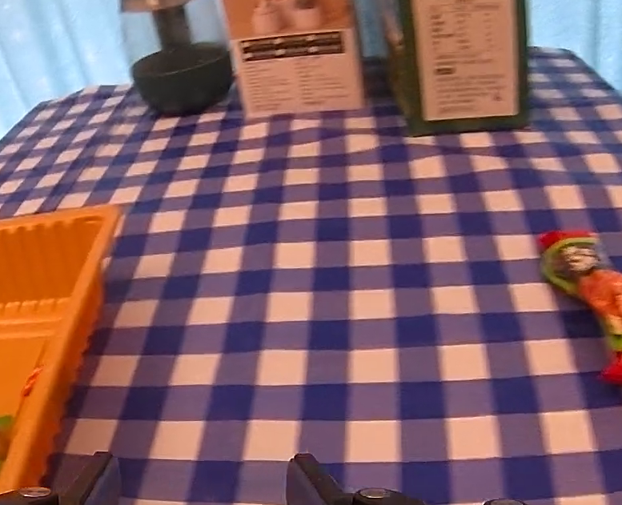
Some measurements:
depth of the spot at pixel (x=140, y=71)
Use mm. Use a full sentence.
Looking through the camera, the spot at pixel (x=140, y=71) is about 703 mm away.
What's the camera depth reading for the spot at pixel (x=533, y=490) (mm)? Use a full sentence.
The scene depth at the spot at pixel (x=533, y=490) is 283 mm.
Say the depth of the spot at pixel (x=19, y=471). Use mm. Use a full sentence.
The camera's distance to the spot at pixel (x=19, y=471) comes out to 249 mm.
I'm trying to figure out if the spot at pixel (x=273, y=279) or the spot at pixel (x=178, y=494) is closer to the camera. Which? Use a full sentence.
The spot at pixel (x=273, y=279) and the spot at pixel (x=178, y=494) differ in depth, and the closer of them is the spot at pixel (x=178, y=494).
Camera-to-checked tablecloth located at (x=363, y=282) range (mm)? Use a full sentence.
Seen from the camera, the checked tablecloth located at (x=363, y=282) lies at a depth of 428 mm.
If you stretched a string from the checked tablecloth located at (x=363, y=282) straight to the spot at pixel (x=34, y=443), how long would it be (mm)? Use a full sentence.
The spot at pixel (x=34, y=443) lies at a distance from the checked tablecloth located at (x=363, y=282) of about 250 mm.
hey which is further back, the spot at pixel (x=34, y=443) or the spot at pixel (x=14, y=290)
Use a full sentence.
Between the spot at pixel (x=34, y=443) and the spot at pixel (x=14, y=290), the one lying at greater depth is the spot at pixel (x=14, y=290).
Judging from the image, how far is the spot at pixel (x=533, y=490) from the spot at pixel (x=273, y=279) (mm)? Use a full sentence.
The Euclidean distance from the spot at pixel (x=533, y=490) to the spot at pixel (x=273, y=279) measures 239 mm.
